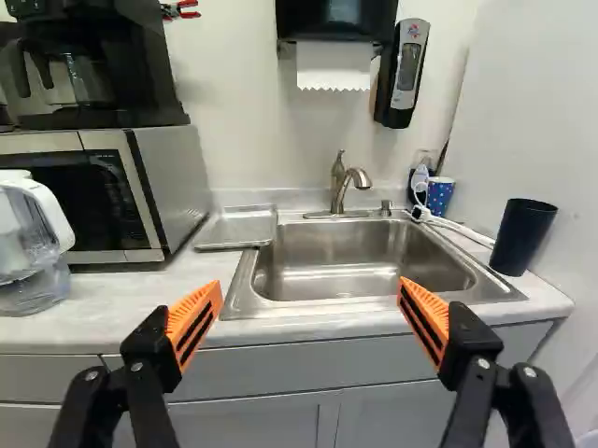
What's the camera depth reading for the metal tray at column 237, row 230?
0.730 metres
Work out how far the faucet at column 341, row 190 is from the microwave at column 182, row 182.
0.495 metres
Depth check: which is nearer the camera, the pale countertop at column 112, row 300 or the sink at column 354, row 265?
the pale countertop
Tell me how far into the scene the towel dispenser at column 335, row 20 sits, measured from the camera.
0.524 metres
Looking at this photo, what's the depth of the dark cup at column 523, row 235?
0.478 metres
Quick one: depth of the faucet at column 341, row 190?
0.782 metres
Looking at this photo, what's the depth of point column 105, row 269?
0.553 metres
